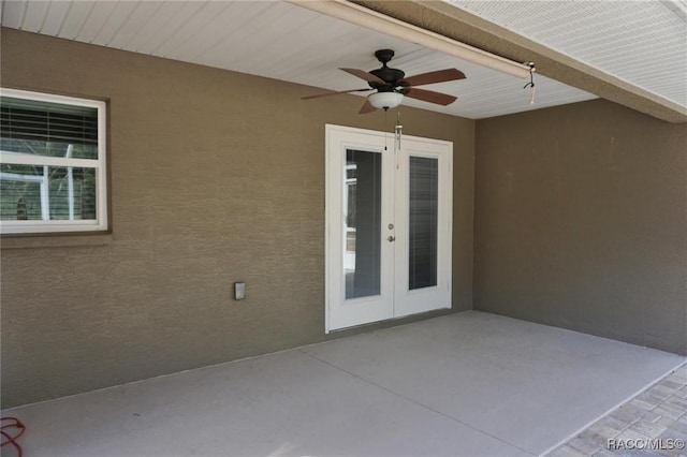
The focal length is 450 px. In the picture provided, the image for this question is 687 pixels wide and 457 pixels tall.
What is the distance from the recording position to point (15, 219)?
3.03 meters

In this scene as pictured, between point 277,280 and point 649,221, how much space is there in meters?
3.60

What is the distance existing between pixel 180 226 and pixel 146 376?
3.84ft

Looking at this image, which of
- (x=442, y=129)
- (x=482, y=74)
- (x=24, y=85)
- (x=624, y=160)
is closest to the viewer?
(x=24, y=85)

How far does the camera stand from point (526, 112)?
5281 mm

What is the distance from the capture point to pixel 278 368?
12.2 ft

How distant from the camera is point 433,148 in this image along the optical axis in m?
5.32

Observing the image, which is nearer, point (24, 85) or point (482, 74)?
point (24, 85)

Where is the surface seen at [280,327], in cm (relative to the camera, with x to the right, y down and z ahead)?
(-58, 91, 415)

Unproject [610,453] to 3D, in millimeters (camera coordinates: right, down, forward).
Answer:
(1454, 1225, 2467)

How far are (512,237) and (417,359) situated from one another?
2321 millimetres

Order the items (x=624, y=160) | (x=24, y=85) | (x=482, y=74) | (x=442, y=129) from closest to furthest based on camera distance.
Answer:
(x=24, y=85), (x=482, y=74), (x=624, y=160), (x=442, y=129)

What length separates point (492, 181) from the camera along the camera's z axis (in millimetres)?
5684

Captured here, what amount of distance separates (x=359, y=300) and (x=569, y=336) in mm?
2241

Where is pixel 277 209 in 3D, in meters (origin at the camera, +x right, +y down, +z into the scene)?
(-0.60, -0.17, 4.09)

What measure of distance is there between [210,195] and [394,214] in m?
2.08

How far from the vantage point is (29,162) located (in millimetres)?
3037

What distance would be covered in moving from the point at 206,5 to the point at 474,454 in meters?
2.90

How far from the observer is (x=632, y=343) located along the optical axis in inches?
177

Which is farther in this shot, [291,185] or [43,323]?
[291,185]

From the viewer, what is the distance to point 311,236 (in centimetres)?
434

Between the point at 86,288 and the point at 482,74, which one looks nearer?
the point at 86,288

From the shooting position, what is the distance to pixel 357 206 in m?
4.68
